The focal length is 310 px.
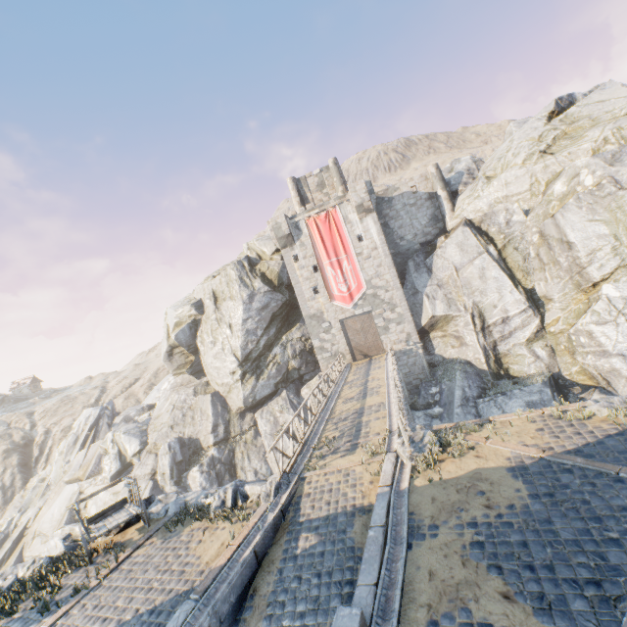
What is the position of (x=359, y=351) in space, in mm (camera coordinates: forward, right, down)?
(28078, 4080, 3378)

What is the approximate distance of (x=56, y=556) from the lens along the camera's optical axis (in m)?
10.5

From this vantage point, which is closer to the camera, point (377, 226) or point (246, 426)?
point (377, 226)

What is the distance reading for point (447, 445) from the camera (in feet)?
30.9

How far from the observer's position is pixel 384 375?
19688 mm

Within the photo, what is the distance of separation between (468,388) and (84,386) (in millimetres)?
76086

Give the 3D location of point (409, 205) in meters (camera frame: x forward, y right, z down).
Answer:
(29.16, 8.88, -10.07)

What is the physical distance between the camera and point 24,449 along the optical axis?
43406mm

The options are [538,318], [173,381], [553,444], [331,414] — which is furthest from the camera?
[173,381]

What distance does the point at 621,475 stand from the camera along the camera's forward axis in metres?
6.20

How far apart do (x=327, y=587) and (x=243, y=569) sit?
1.99m

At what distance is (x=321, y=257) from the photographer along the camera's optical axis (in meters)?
28.0

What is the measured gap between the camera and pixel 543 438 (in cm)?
822

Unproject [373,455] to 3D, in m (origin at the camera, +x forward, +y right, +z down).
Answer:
(10.03, 1.93, 4.53)

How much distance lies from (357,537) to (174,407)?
30404 millimetres

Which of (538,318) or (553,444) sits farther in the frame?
(538,318)

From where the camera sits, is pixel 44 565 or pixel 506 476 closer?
pixel 506 476

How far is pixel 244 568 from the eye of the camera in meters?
7.23

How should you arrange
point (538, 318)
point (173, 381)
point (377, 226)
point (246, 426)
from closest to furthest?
point (538, 318), point (377, 226), point (246, 426), point (173, 381)

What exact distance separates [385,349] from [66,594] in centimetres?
2337

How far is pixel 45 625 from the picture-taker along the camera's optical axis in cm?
739

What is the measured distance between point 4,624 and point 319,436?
33.0ft

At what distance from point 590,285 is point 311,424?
17.7 meters
